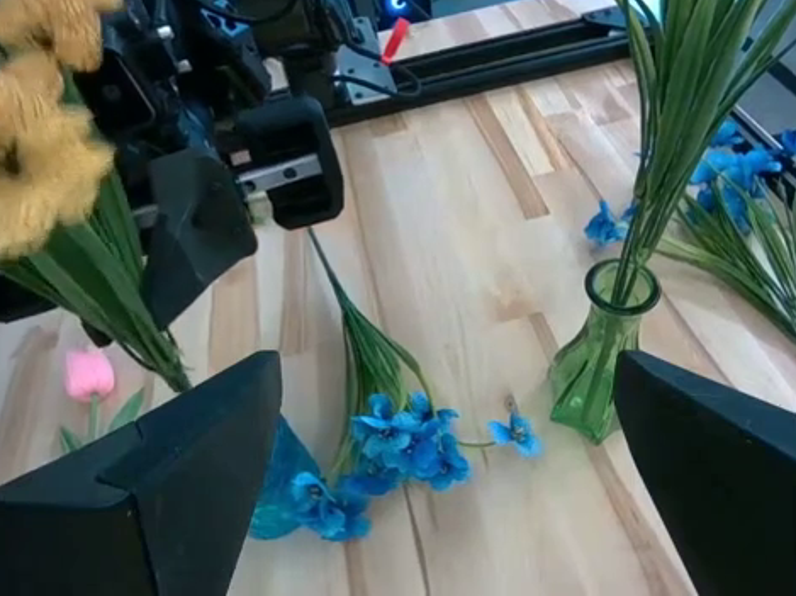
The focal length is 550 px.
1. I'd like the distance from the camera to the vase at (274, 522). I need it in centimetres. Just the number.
33.3
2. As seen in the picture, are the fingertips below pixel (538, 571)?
no
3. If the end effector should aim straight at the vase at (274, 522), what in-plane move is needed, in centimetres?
9.2 to the left, 19.6 down
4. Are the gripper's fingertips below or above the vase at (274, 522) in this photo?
above
